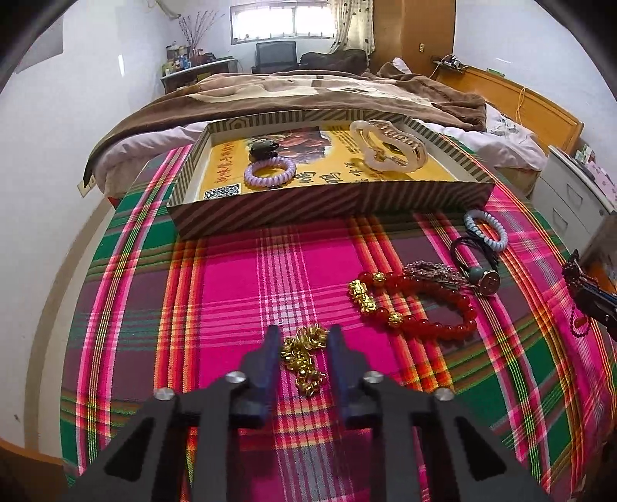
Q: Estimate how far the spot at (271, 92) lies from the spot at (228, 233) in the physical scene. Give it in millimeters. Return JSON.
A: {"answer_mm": 922}
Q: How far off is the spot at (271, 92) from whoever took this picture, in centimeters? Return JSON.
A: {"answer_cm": 77.2}
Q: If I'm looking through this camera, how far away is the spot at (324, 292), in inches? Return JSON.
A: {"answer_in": 5.8}
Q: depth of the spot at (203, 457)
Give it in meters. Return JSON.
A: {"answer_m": 0.040}
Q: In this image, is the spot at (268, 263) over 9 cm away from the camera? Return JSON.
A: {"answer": true}
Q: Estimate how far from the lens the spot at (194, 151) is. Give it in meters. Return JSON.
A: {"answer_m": 0.225}
